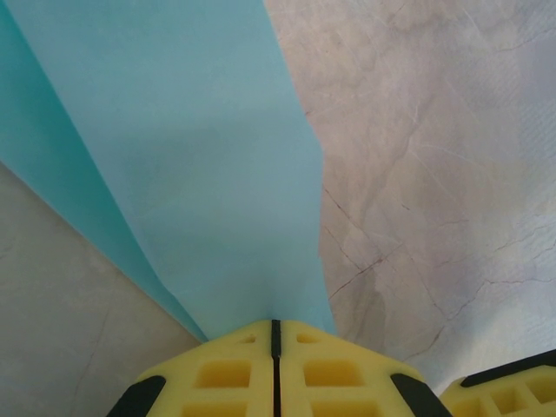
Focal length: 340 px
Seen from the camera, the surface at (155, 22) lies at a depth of 7.4 centimetres.
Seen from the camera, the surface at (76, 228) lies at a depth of 6.9 centimetres.
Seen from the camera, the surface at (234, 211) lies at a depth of 8.8 centimetres.
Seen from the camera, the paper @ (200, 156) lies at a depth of 8.2 centimetres.
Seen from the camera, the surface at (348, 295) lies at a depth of 11.4 centimetres.
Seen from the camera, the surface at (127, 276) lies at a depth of 7.5 centimetres.
